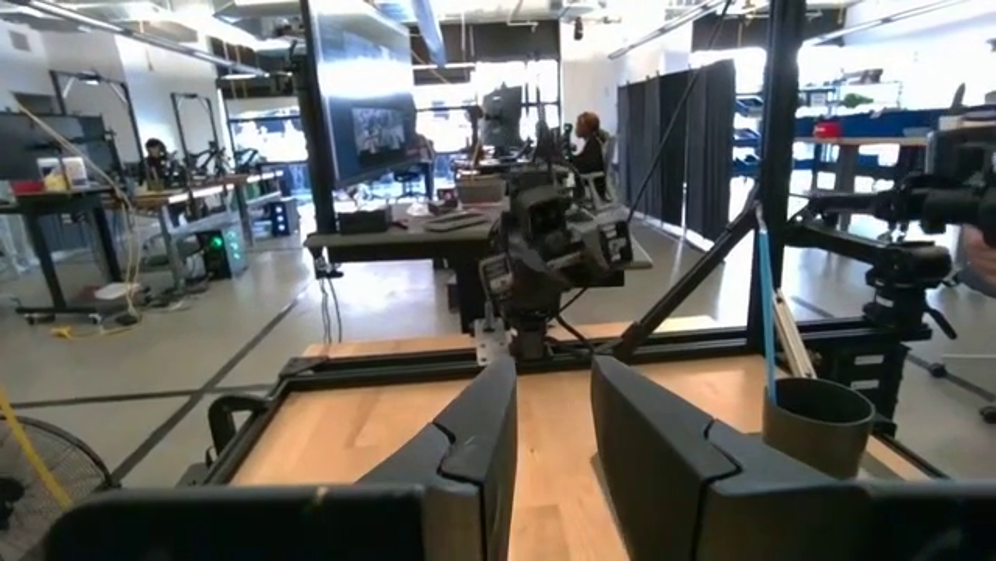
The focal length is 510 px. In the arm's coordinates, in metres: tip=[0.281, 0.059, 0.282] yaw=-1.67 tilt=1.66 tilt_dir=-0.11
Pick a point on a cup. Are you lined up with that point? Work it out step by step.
Cup: pixel (828, 429)
Where the gripper would land if lowered vertically: below the image
Error right in the image: about 0.217 m
Error up in the image: about 0.231 m
Image right, in the arm's axes = (cos(yaw), sin(yaw)) = (cos(-1.67), sin(-1.67)) = (-0.099, -0.995)
Image up, in the arm's axes = (-sin(yaw), cos(yaw)) = (0.995, -0.099)
Move = error right * image right + error up * image up = 0.217 * (-0.099, -0.995) + 0.231 * (0.995, -0.099) = (0.208, -0.239) m
Target = tip + move = (0.281, 0.059) + (0.208, -0.239) = (0.489, -0.180) m
Distance to move = sqrt(0.208^2 + (-0.239)^2) = 0.317 m
Lined up (within 0.02 m)? 0.317 >= 0.02, so no
